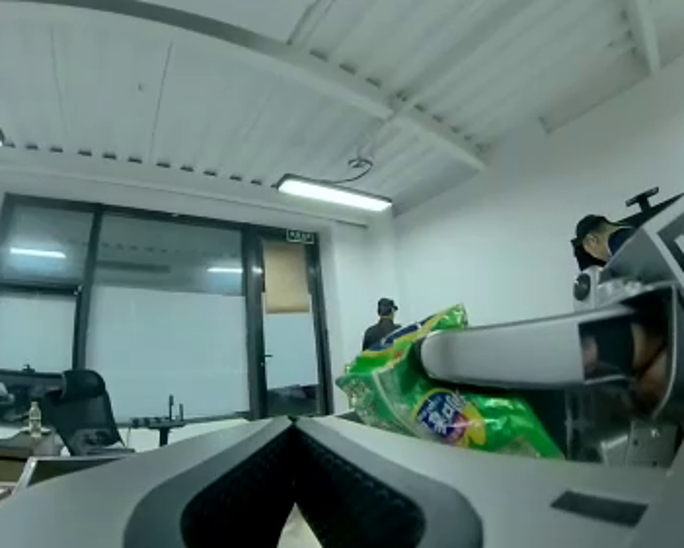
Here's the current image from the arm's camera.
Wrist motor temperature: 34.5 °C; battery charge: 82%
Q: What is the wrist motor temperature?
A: The wrist motor temperature is 34.5 °C.
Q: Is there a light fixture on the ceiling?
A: Yes, a long light is on up there.
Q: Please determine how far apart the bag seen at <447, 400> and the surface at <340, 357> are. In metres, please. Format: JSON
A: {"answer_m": 3.41}
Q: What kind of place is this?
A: An indoor office or workspace.
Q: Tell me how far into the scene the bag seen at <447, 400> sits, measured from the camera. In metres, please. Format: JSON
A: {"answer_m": 0.13}
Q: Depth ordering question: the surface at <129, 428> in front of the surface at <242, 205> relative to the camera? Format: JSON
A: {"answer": true}
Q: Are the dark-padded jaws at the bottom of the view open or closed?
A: They look closed, with their tips meeting.
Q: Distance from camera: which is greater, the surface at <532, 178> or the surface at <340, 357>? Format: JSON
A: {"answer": "surface at <340, 357>"}
